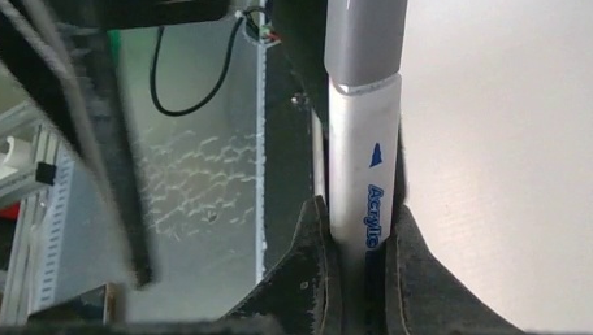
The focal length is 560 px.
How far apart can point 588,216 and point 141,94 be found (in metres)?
0.569

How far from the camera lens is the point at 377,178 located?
102 mm

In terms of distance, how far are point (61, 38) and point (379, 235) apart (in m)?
0.067

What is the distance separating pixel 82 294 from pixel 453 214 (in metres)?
0.449

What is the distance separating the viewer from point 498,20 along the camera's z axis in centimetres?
44.5

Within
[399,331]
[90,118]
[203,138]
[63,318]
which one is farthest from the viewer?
[63,318]

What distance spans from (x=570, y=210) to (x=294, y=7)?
0.304 m

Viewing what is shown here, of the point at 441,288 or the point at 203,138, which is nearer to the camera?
the point at 441,288

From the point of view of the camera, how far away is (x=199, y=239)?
1.939ft

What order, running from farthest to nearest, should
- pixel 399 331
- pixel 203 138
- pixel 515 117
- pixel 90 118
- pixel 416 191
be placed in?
pixel 203 138, pixel 416 191, pixel 515 117, pixel 90 118, pixel 399 331

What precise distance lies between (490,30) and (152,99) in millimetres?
439

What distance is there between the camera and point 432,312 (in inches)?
3.09

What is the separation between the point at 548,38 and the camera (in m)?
0.411

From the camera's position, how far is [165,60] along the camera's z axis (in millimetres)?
735

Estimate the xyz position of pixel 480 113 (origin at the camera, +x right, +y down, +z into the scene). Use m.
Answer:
(0.147, -0.043, 0.431)

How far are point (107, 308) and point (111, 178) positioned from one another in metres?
0.576

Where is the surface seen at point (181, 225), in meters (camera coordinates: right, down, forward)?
(-0.119, 0.061, 0.616)

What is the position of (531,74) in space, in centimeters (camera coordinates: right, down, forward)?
(18.2, -7.2, 41.3)

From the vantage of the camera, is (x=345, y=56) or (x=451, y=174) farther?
(x=451, y=174)

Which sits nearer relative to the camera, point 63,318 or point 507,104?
point 507,104

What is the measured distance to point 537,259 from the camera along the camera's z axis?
0.370 metres

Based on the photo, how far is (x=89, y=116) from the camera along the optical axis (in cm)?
10.0

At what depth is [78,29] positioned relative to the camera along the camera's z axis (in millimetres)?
99
